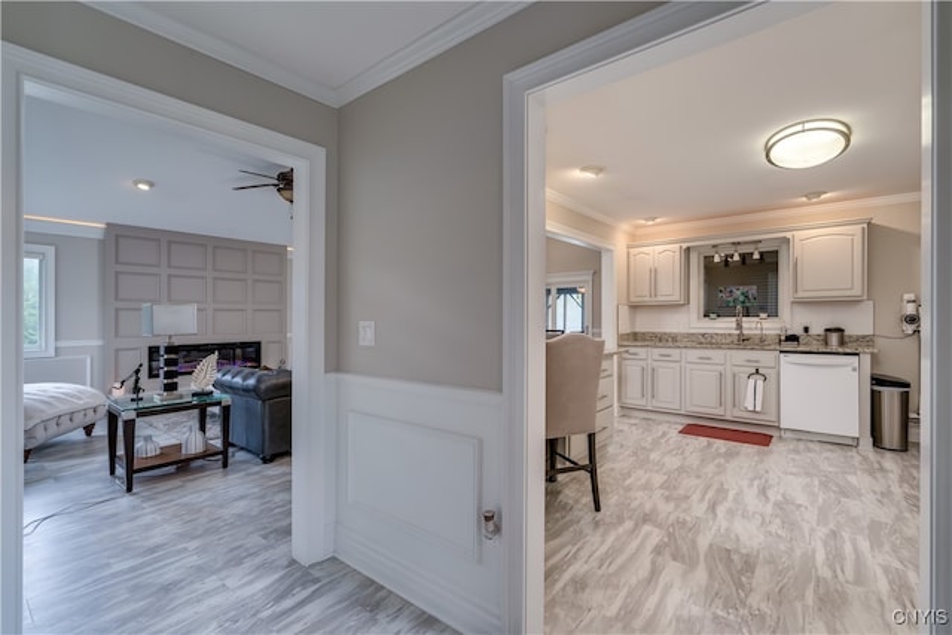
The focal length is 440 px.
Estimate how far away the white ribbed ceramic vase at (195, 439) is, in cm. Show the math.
Edge pixels: (193, 424), (193, 454)
True span ~ 25.2 cm
Span in the image = 454 - 424 = 30 px
Depth = focal length * true span / span in the image = 440 * 25.2 / 30 = 369.6 cm
